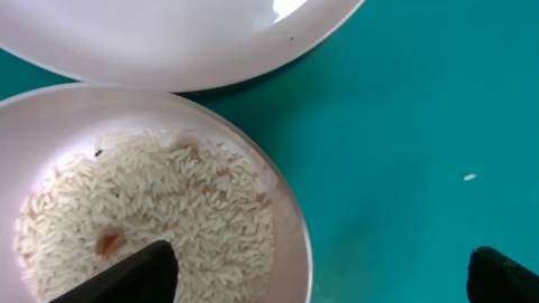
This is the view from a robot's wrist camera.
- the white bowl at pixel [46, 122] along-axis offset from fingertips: 3.6 cm
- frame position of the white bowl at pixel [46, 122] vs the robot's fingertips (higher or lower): higher
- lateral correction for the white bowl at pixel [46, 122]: left
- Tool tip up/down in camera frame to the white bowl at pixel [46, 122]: up
